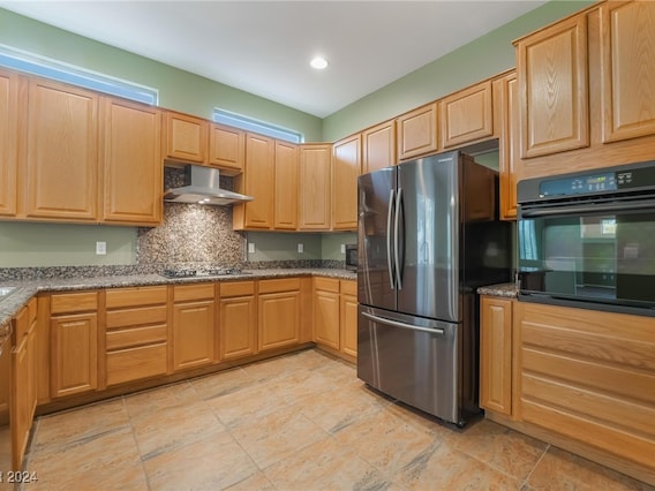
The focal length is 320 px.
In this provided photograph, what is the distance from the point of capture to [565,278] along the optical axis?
1752mm

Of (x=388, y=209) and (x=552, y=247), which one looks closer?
(x=552, y=247)

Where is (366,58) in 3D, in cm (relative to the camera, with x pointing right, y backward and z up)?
(39, -313, 186)

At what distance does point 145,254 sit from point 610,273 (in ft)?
11.7

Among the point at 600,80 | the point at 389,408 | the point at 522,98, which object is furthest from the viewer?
the point at 389,408

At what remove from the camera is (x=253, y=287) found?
3.20 meters

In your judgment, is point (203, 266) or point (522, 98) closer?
point (522, 98)

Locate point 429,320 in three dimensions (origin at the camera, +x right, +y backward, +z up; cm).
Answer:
(71, -215, -52)

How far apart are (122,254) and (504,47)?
383 centimetres

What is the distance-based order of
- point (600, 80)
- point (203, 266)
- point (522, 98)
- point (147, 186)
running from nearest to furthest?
point (600, 80)
point (522, 98)
point (147, 186)
point (203, 266)

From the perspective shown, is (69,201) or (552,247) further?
(69,201)

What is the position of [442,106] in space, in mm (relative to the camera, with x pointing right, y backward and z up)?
(976, -2643, 1175)

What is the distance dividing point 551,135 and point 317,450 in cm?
233

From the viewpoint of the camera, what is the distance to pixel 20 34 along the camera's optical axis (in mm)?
2661

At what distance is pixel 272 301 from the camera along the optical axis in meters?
3.32

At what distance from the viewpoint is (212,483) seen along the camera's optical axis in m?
1.62

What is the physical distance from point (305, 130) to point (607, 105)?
3.42m

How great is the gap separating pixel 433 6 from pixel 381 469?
320 cm

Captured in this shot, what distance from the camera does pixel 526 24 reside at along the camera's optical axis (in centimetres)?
248

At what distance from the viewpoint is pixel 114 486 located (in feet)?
5.30

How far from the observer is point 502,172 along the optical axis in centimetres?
220

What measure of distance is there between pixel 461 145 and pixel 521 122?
549 mm

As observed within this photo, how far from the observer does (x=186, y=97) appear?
343cm
